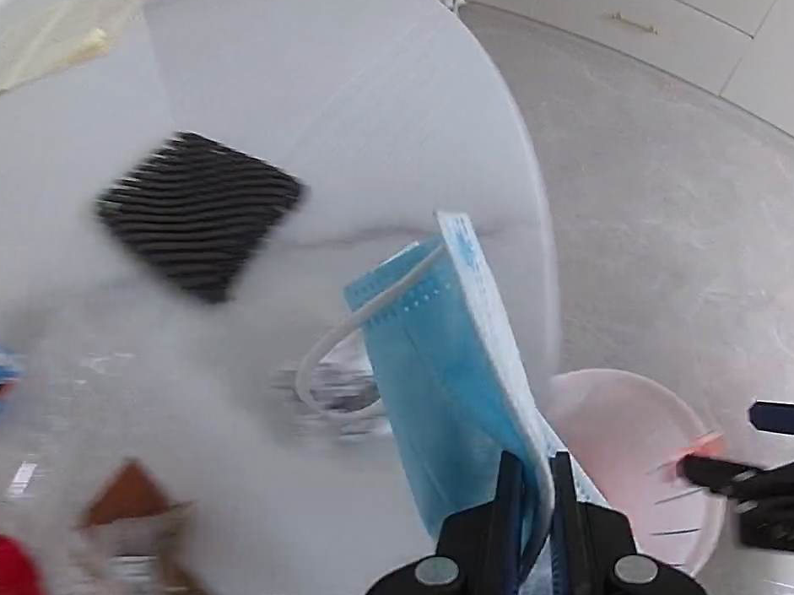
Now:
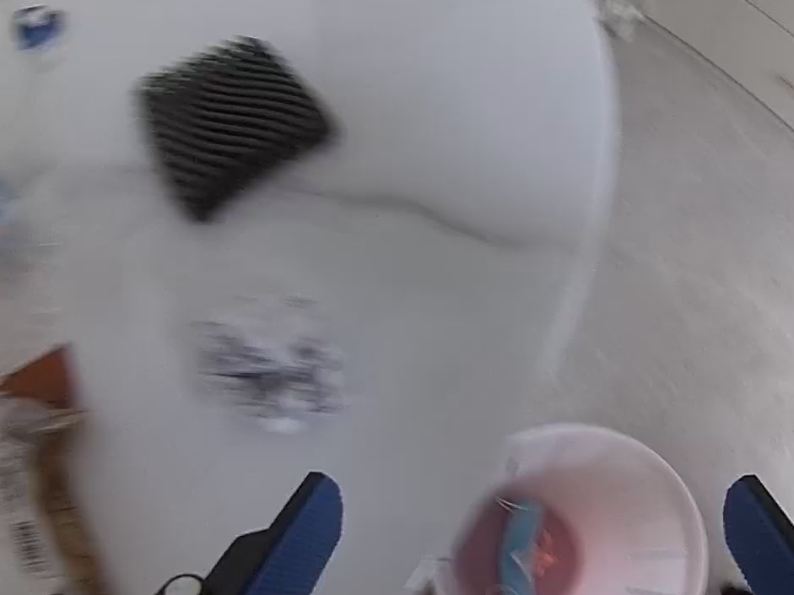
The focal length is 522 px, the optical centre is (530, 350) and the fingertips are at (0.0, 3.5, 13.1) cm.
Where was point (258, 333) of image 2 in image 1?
[349, 358]
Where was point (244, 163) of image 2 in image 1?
[242, 239]
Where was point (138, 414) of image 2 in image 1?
[242, 483]
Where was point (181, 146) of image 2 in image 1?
[173, 244]
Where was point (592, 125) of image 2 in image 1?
[504, 111]
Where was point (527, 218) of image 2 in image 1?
[488, 208]
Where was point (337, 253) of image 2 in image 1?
[355, 287]
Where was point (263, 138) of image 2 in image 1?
[249, 214]
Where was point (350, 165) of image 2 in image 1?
[325, 214]
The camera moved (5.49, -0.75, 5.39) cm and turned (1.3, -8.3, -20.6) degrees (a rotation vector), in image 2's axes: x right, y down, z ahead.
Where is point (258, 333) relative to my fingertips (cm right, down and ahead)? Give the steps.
Same point in image 1: (349, 358)
Lens distortion: too large to triangulate
Estimated depth ≈ 22.0 cm
Right of the camera ≈ -12.7 cm
Down from the camera ≈ -0.8 cm
From the fingertips = (right, down, depth) - fingertips = (-12.7, -0.8, 22.0) - (0.0, 3.5, 13.1) = (-12.7, -4.3, 8.9) cm
Is that point where the fingertips would close? no
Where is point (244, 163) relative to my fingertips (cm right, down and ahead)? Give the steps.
Same point in image 1: (242, 239)
Lens distortion: too large to triangulate
Estimated depth ≈ 23.6 cm
Right of the camera ≈ -15.3 cm
Down from the camera ≈ -10.0 cm
From the fingertips = (right, down, depth) - fingertips = (-15.3, -10.0, 23.6) - (0.0, 3.5, 13.1) = (-15.3, -13.5, 10.5) cm
Is that point where the fingertips would close? no
